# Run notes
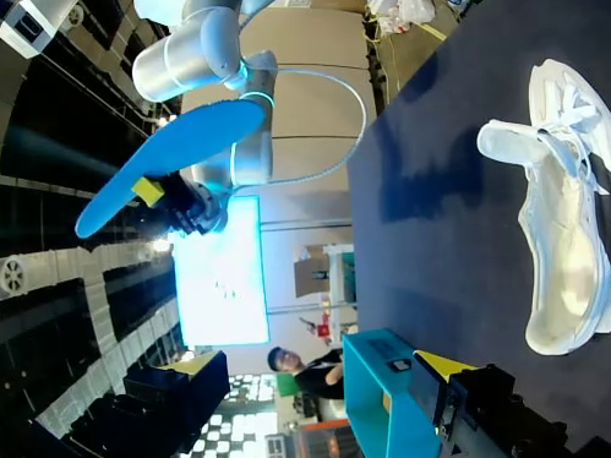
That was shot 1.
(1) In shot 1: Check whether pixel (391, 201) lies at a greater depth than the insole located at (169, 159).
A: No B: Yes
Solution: B: Yes
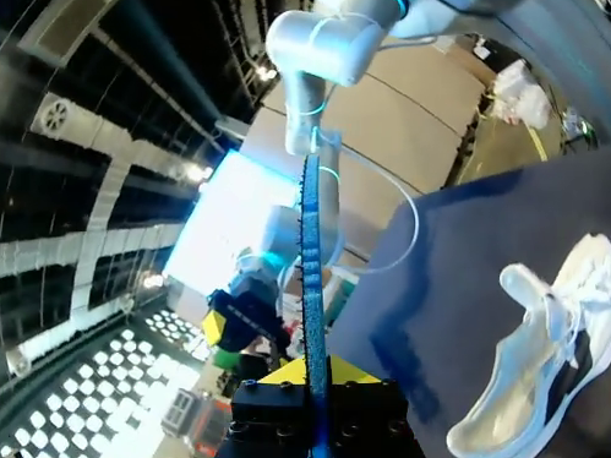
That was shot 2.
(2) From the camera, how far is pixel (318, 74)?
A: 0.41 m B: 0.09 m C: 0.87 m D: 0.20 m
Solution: A: 0.41 m
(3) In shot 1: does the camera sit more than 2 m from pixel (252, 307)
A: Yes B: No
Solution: B: No
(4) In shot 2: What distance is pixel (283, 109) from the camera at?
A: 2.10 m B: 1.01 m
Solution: A: 2.10 m
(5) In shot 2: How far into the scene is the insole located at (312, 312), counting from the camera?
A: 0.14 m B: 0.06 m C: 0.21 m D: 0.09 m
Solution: D: 0.09 m
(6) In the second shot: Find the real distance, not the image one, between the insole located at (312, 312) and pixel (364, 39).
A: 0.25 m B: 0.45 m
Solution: B: 0.45 m
